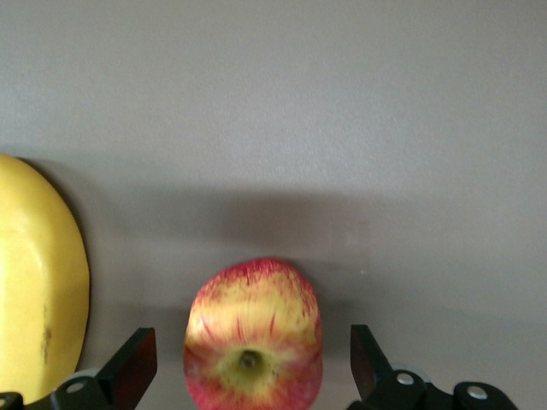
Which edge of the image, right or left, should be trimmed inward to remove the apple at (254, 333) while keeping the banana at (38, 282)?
right
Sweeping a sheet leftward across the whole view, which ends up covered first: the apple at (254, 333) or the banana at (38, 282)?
the apple
